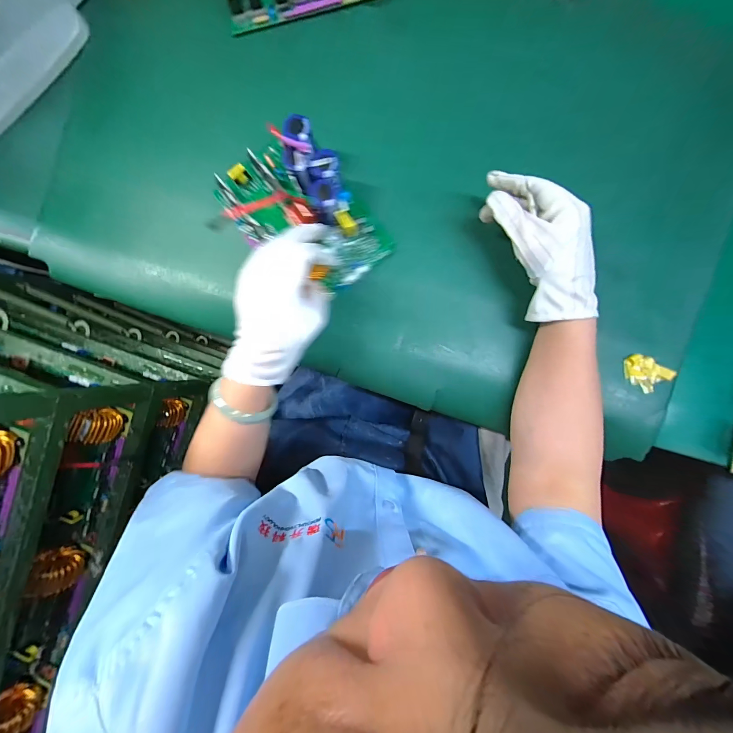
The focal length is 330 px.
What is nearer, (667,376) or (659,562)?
(667,376)

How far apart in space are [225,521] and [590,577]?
0.996 feet

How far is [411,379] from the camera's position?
1.347 ft

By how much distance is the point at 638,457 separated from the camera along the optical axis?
0.396 m

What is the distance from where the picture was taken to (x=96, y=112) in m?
0.423

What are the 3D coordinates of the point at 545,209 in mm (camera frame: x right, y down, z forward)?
(167, -147, 304)

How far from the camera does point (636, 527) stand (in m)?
0.716

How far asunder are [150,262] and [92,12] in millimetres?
313

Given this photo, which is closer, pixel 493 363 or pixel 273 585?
pixel 273 585

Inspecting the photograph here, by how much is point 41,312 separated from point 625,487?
4.354ft

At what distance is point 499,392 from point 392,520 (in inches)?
7.65

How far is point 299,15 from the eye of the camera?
0.395m

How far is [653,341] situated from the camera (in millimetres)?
377

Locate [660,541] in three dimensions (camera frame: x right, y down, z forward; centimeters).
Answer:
(61.3, 36.5, 68.0)

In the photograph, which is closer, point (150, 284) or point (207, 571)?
point (207, 571)

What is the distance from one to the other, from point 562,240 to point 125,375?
0.533m

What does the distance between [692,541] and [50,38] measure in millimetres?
1264

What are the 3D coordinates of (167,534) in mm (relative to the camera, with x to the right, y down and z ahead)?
(-155, 131, 253)

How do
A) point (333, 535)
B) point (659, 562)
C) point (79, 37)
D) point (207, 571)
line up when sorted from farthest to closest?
point (659, 562), point (79, 37), point (333, 535), point (207, 571)

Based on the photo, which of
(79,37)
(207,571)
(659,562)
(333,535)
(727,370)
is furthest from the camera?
(659,562)

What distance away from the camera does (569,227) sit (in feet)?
0.965

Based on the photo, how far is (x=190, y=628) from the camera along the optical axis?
0.576 feet

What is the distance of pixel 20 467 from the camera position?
31.6 cm
